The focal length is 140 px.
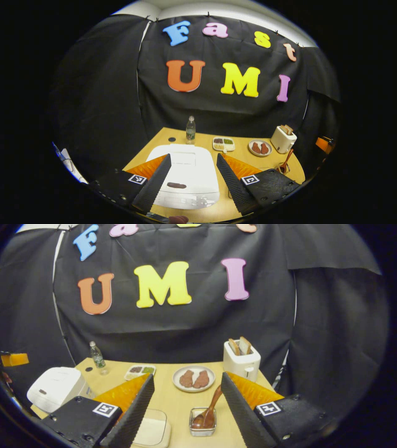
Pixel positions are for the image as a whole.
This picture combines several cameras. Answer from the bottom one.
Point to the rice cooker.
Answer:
[58,387]

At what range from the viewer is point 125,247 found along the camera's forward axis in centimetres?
63.5

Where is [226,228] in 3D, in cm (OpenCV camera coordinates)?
(23.0, -84.4, 66.2)

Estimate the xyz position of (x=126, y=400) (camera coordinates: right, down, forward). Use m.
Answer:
(-0.053, 0.059, 0.084)

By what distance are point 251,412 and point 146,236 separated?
3.436 feet

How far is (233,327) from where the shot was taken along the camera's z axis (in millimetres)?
873

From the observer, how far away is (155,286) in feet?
2.497

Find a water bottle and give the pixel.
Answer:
(97, 356)

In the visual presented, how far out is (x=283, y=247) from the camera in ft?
2.289

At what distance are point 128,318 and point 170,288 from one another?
35.6 cm

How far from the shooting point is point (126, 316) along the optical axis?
0.787m

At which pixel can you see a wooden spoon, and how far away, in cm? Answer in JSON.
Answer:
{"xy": [211, 409], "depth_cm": 34.6}

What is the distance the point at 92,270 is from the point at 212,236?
879 millimetres

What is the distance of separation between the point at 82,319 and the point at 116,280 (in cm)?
42.7

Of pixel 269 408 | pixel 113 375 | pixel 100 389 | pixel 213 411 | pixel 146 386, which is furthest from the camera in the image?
pixel 113 375

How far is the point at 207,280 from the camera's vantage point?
77.9 cm

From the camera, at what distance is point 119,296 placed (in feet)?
2.413

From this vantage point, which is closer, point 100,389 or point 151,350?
point 100,389

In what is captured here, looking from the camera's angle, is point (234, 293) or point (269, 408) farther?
point (234, 293)

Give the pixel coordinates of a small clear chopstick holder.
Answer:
(203,423)

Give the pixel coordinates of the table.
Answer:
[183, 443]

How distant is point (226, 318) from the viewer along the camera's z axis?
0.853 meters

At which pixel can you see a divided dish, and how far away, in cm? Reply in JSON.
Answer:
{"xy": [139, 371], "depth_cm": 67.9}
